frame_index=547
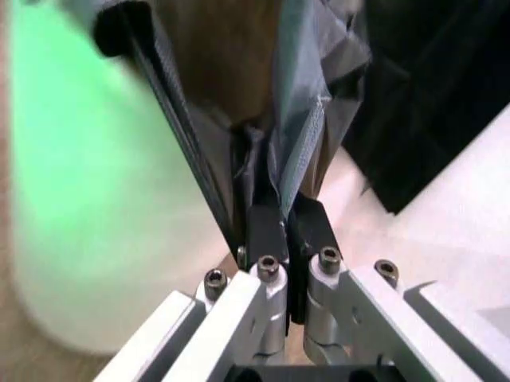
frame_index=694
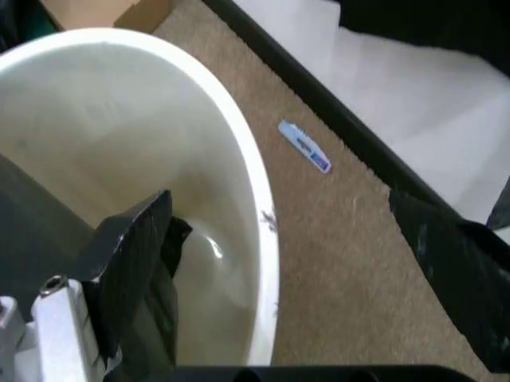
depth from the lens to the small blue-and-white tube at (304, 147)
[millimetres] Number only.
457
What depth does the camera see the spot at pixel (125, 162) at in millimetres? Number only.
233
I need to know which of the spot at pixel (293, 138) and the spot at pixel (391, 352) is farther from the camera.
spot at pixel (293, 138)
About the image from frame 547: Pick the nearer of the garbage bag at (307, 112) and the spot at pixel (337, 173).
garbage bag at (307, 112)
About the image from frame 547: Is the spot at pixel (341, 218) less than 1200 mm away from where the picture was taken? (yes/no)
yes
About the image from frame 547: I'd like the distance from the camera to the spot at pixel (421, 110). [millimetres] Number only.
405
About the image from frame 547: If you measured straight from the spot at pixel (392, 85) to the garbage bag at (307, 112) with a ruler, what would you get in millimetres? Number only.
386
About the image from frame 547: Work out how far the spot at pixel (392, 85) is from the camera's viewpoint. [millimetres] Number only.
428
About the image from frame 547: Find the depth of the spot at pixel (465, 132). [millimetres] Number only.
396
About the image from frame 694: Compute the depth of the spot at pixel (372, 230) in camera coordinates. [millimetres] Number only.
412
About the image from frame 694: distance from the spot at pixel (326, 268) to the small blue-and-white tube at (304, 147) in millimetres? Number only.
161
